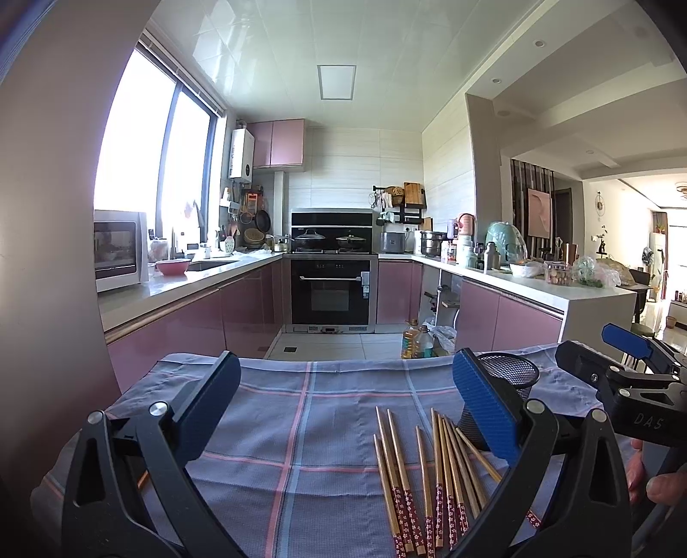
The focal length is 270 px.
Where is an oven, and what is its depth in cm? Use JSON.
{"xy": [332, 291], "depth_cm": 251.5}
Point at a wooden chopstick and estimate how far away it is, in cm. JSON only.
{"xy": [380, 460], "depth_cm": 23.5}
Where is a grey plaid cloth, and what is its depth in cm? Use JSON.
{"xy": [287, 473], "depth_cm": 21.1}
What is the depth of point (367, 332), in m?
2.59
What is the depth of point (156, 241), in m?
1.19
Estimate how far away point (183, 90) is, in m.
1.36
